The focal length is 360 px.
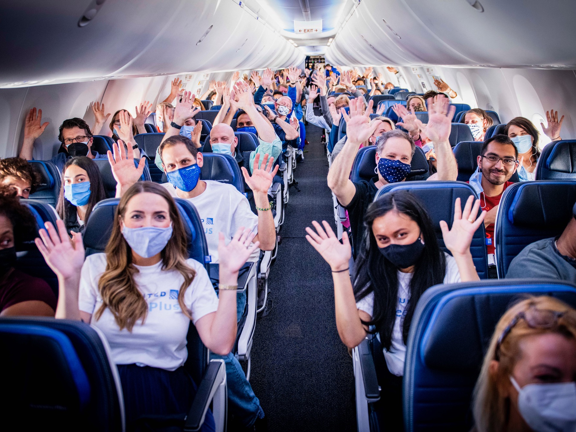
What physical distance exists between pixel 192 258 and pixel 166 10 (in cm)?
365

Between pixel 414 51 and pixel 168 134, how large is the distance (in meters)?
5.60

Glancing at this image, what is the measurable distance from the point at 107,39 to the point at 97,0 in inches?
32.8

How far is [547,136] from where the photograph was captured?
5602 millimetres

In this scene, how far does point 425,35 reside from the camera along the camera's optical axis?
222 inches

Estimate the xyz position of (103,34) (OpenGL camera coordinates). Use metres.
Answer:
(-1.75, 1.73, -3.49)

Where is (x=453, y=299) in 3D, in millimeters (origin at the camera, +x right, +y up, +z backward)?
(533, -267, -1158)

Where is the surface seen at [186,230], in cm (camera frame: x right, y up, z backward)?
(-52, -7, -187)

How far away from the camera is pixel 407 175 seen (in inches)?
113

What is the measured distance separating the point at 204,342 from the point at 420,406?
0.89 metres

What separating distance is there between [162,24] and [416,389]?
4.80 m

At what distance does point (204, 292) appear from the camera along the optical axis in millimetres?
1643

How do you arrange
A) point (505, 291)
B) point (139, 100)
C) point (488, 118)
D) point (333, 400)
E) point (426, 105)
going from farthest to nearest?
point (139, 100)
point (426, 105)
point (488, 118)
point (333, 400)
point (505, 291)

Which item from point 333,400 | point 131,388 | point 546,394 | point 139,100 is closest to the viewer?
point 546,394

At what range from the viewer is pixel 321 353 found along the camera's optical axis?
2.90 m

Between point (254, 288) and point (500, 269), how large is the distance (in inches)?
62.5

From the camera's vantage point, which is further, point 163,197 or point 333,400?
point 333,400

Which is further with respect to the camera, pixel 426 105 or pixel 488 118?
pixel 426 105

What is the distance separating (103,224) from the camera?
1.97m

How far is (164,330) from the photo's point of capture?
5.10 ft

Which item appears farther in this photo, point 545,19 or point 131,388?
point 545,19

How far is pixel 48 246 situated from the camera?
5.25 feet

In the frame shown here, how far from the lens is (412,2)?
4.95 m
